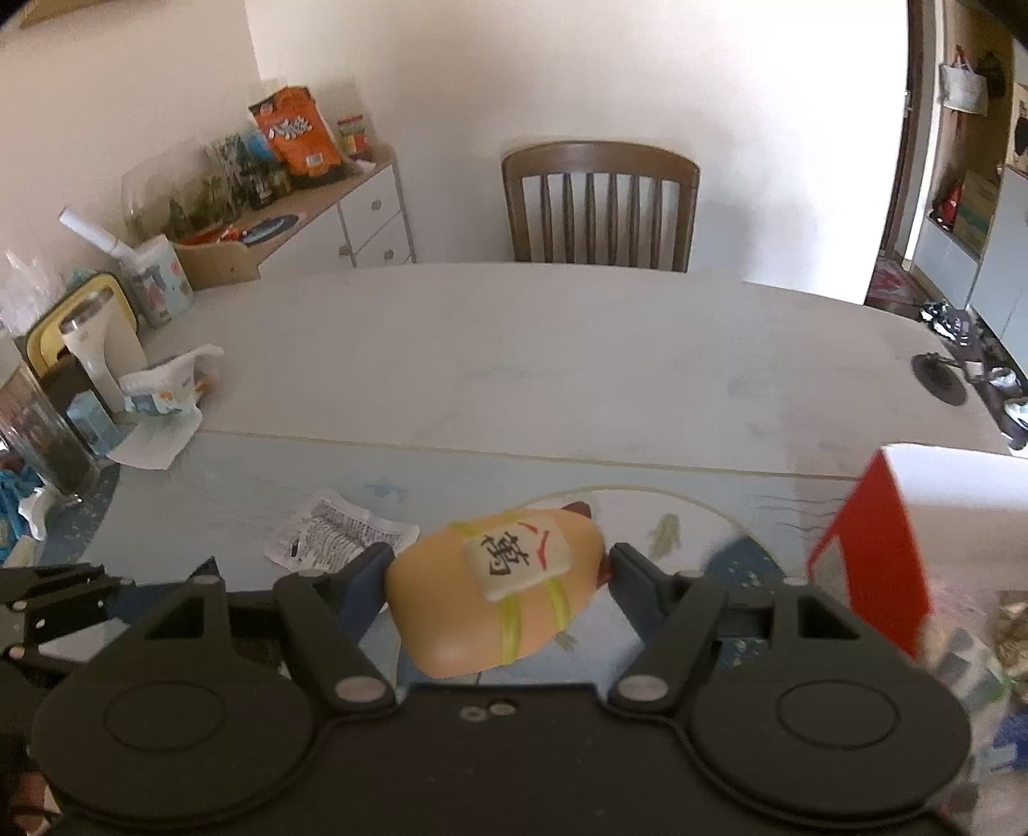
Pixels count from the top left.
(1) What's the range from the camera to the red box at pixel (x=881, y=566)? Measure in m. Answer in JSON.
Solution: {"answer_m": 0.173}
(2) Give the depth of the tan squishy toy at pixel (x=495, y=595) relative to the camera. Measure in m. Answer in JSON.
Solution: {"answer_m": 0.111}
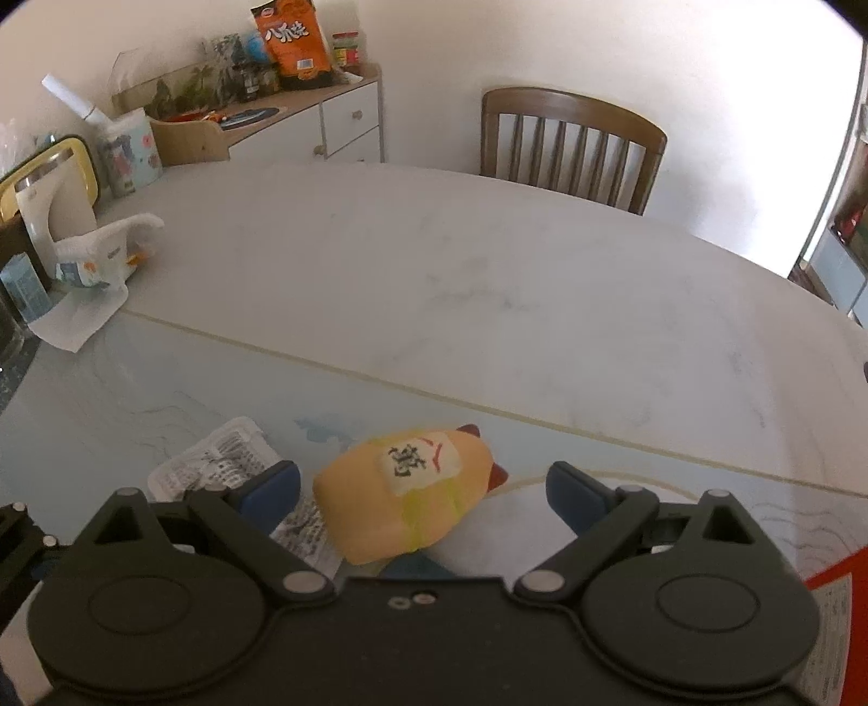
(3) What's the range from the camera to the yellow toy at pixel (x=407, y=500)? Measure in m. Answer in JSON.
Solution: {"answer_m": 0.137}
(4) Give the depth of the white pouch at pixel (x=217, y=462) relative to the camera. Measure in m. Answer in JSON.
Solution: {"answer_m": 0.174}
